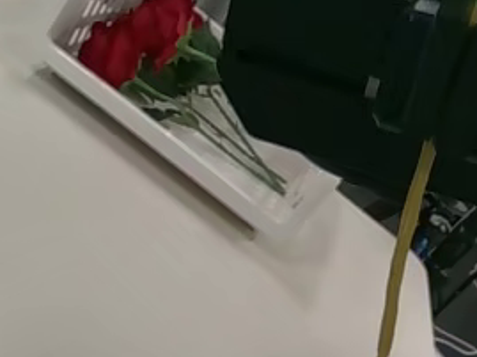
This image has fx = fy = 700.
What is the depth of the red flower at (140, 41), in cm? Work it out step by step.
Actual size ≈ 7.3 cm
Edge pixels: (127, 12), (154, 70)
Size in pixels = √((154 - 127)² + (70 - 12)²) = 64 px
Distance from the camera = focal length × actual size / size in pixels = 700 × 7.3 / 64 = 79.8 cm
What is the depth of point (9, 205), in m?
0.546
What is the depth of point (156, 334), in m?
0.542
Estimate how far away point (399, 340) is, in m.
0.833
